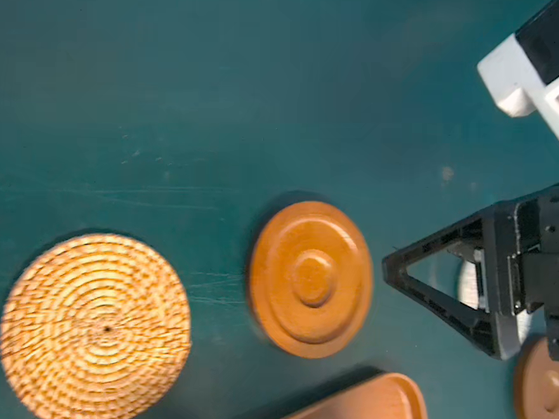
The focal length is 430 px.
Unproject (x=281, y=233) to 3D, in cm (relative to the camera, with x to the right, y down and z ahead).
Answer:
(0.0, 1.8, 30.5)

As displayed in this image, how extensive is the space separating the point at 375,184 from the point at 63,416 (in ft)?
0.907

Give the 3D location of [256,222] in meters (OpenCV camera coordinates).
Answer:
(-0.018, 0.010, 0.303)

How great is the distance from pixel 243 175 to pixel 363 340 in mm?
158

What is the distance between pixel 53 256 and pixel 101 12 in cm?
14.2

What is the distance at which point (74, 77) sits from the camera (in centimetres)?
24.9

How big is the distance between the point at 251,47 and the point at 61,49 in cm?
12.9

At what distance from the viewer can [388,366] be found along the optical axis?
355mm

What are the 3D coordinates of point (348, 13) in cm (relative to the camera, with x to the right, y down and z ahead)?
(5.6, -15.1, 37.0)

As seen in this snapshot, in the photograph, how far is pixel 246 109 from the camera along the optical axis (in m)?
0.309

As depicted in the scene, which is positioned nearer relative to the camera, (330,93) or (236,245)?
(236,245)

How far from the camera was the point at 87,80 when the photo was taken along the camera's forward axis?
25.3cm

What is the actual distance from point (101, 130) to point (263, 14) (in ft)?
0.489

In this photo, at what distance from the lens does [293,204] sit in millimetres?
313

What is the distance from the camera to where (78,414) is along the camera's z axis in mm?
228

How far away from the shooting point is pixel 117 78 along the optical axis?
0.262 meters

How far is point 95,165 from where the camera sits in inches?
9.84

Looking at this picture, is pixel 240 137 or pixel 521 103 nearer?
pixel 521 103

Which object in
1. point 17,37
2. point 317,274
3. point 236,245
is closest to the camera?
point 17,37

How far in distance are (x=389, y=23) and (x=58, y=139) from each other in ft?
0.972

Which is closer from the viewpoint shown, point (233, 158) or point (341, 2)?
point (233, 158)

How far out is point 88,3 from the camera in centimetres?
25.8

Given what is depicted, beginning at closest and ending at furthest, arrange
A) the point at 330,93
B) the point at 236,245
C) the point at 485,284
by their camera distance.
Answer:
1. the point at 485,284
2. the point at 236,245
3. the point at 330,93
